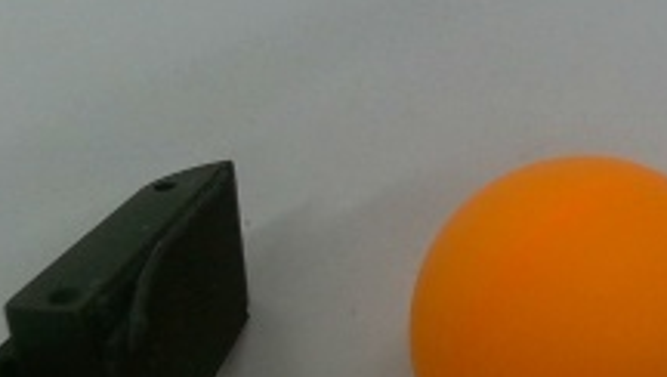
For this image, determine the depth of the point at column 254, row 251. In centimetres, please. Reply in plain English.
Around 11.1 centimeters.
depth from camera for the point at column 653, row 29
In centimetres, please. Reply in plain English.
I'd say 11.7 centimeters.
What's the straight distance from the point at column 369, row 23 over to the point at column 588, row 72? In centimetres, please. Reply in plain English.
Best guess: 4.2 centimeters.
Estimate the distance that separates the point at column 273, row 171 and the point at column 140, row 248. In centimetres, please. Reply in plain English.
Looks like 4.8 centimeters.
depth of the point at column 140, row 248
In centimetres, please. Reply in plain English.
The camera is 7.1 centimeters from the point at column 140, row 248.
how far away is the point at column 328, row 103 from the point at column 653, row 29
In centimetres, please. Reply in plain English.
Looks like 6.2 centimeters.
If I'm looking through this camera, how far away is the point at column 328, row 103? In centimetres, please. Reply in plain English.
It's 12.1 centimeters away.
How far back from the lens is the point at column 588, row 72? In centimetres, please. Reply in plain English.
11.5 centimeters from the camera.
